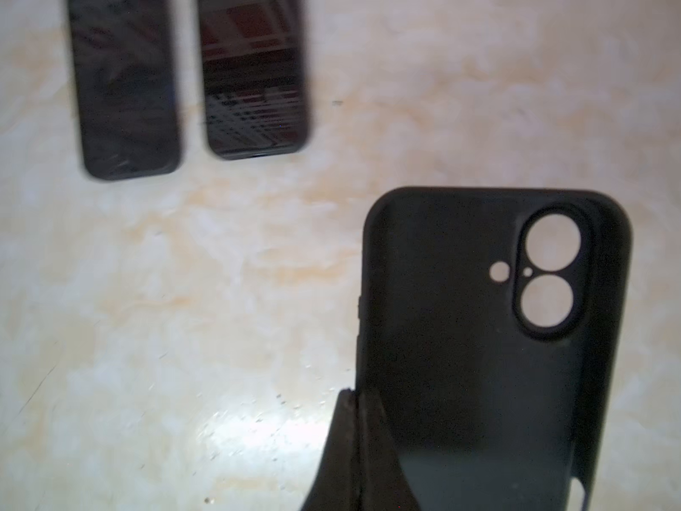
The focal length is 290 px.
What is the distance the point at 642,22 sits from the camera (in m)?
0.163

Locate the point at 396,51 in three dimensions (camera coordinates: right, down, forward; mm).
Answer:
(39, -129, 187)

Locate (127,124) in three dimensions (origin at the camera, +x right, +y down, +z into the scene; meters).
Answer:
(-0.152, -0.088, 0.213)

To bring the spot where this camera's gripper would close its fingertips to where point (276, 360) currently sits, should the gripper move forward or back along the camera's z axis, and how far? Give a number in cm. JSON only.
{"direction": "forward", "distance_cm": 11.2}

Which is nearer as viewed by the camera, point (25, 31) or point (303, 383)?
point (303, 383)

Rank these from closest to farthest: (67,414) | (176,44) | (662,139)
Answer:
1. (662,139)
2. (176,44)
3. (67,414)

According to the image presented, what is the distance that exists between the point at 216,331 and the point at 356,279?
0.108m

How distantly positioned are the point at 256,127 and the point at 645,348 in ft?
0.931

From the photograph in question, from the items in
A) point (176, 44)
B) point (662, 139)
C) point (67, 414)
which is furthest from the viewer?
point (67, 414)

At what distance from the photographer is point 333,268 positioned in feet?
0.652

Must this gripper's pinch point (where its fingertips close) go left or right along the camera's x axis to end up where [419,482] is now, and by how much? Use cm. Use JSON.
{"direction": "right", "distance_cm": 3.2}

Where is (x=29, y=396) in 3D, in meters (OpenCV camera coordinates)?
(-0.241, 0.102, 0.241)

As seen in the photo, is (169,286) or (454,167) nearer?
(454,167)

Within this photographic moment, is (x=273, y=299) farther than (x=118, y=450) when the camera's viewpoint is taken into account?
No

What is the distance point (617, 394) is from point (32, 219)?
43.2cm

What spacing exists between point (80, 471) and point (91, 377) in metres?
0.068

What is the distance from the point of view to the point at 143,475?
0.227 metres

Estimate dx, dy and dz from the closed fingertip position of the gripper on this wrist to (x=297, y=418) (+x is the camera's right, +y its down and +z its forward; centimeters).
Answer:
(-3.4, 5.9, 11.1)

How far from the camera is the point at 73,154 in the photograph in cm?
23.0

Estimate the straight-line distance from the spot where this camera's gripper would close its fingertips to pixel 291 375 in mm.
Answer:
121

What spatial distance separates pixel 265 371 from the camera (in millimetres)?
209

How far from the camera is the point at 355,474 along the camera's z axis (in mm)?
69

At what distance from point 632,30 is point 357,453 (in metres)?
0.269

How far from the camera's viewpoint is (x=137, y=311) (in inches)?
8.82

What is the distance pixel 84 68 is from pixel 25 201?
107mm

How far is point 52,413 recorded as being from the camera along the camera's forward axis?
238mm

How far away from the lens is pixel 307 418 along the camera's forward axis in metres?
0.205
